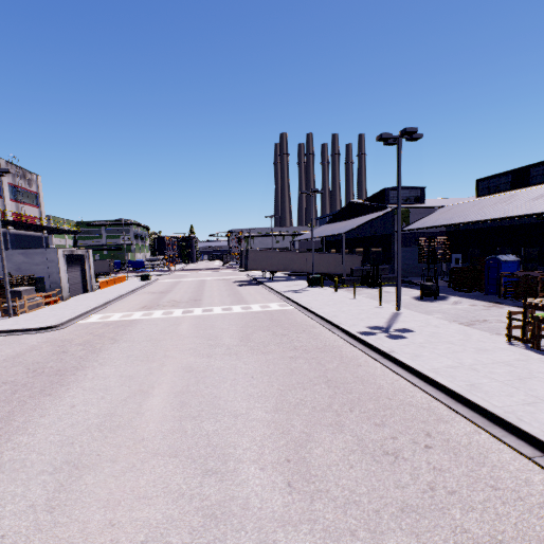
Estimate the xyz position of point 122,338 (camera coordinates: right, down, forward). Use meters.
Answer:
(-7.63, 3.42, 16.86)

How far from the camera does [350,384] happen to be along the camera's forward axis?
1005 cm

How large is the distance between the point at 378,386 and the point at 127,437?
22.5 feet

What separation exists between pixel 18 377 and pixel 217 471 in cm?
967

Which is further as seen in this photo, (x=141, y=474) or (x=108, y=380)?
(x=108, y=380)

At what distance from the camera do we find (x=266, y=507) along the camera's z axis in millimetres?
5204

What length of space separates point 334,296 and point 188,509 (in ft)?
74.9

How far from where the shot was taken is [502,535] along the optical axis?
15.1ft

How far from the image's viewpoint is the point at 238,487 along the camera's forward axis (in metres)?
5.68

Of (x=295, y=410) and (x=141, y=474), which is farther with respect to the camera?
(x=295, y=410)

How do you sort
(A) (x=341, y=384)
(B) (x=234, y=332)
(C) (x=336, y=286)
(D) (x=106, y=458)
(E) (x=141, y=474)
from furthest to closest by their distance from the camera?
(C) (x=336, y=286) → (B) (x=234, y=332) → (A) (x=341, y=384) → (D) (x=106, y=458) → (E) (x=141, y=474)

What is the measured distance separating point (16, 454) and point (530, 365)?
13891 mm

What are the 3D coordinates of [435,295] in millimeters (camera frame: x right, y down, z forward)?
(11537, 1781, 24215)

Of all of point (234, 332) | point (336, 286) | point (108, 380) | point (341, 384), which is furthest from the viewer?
point (336, 286)

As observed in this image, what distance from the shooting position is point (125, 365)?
12488mm

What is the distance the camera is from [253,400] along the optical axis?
9.14 meters

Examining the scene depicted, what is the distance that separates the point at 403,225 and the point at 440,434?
33.3 meters

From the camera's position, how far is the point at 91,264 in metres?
38.5

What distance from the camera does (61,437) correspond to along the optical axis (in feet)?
24.5

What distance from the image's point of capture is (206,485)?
18.9 ft

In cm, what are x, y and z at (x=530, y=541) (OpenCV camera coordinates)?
(353, 369, 450)

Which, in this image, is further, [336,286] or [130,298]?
[130,298]

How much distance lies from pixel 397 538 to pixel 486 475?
2.38m
